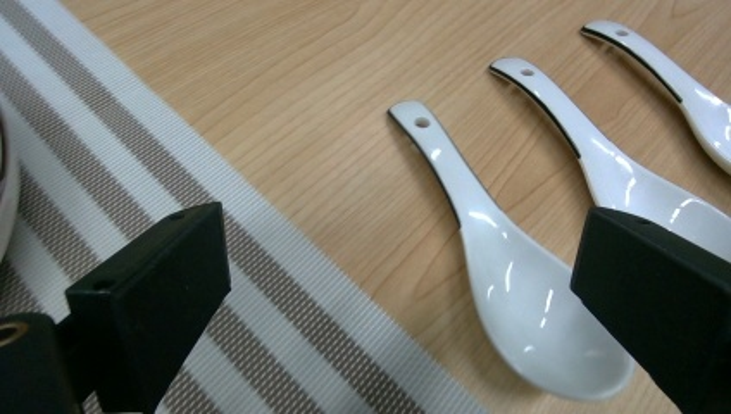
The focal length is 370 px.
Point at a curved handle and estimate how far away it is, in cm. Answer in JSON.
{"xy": [471, 200], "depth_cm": 14.6}
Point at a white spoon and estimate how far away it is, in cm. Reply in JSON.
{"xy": [554, 344], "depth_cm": 12.5}
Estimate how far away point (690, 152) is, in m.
0.18
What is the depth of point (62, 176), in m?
0.15
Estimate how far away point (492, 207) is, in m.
0.14
